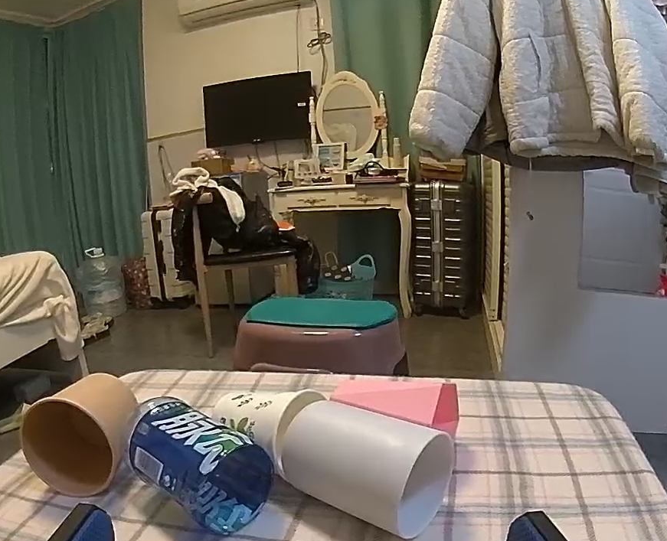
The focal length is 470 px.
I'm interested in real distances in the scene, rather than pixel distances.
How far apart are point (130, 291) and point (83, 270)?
14.95 inches

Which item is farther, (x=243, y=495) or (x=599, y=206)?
(x=599, y=206)

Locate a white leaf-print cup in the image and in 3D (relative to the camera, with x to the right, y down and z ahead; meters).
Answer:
[246,413], at (-0.065, 0.106, 0.337)

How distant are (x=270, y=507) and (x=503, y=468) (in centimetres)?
18.4

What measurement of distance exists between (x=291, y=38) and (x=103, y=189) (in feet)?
6.041

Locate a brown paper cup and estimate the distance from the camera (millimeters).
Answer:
(78,435), 373 millimeters

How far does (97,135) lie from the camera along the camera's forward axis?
3.339 m

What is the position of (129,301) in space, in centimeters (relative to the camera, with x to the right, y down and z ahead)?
(-139.9, 16.7, 303.7)

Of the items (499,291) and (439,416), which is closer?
(439,416)

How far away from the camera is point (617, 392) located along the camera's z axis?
3.962 feet

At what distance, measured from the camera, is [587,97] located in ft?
3.084

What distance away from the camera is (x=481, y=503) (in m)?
0.293

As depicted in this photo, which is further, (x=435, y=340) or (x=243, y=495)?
(x=435, y=340)

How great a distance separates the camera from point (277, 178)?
2839mm

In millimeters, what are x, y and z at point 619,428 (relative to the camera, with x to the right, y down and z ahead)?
(273, 133, 369)

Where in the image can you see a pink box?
(402, 402)

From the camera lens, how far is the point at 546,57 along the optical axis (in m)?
0.951

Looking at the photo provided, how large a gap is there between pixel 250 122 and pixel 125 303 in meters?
1.452

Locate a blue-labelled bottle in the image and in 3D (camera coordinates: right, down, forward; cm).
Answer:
(203,465), at (-7.8, 11.4, 25.7)

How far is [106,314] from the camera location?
108.85 inches

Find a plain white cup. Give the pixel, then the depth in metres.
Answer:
(367, 465), 0.259 metres

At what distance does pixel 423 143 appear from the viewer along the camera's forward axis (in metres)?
1.006
